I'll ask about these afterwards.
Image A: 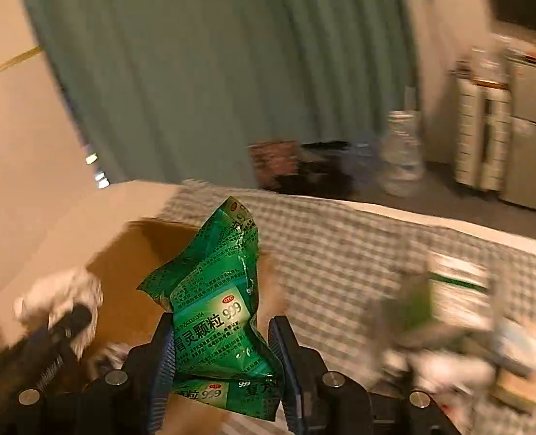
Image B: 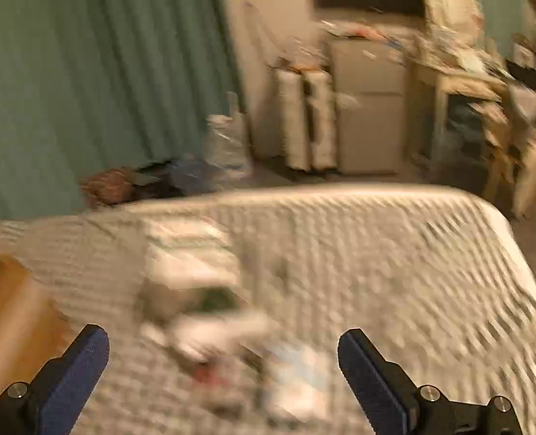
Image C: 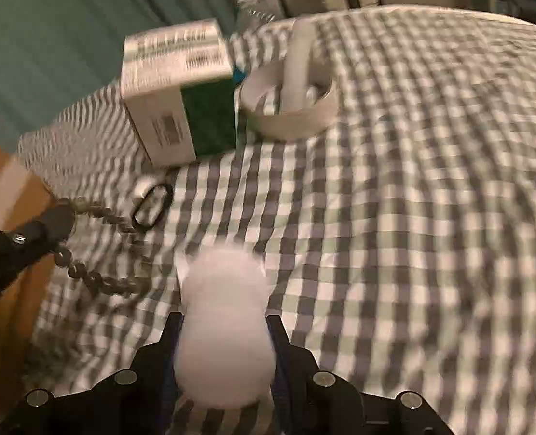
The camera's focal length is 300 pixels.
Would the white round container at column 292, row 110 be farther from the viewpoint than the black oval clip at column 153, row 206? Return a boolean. False
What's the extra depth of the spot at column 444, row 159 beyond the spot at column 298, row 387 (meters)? 0.1 m
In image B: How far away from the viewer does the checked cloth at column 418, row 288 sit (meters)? 0.3 m
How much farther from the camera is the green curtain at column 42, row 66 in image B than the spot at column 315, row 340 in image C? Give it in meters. 1.0 m
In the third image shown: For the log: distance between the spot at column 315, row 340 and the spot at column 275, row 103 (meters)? 0.2 m
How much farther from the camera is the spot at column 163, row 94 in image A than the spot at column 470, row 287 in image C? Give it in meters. 1.0 m
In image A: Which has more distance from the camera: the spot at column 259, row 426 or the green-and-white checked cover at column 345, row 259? The green-and-white checked cover at column 345, row 259
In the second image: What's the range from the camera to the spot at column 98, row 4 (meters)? 1.4 m
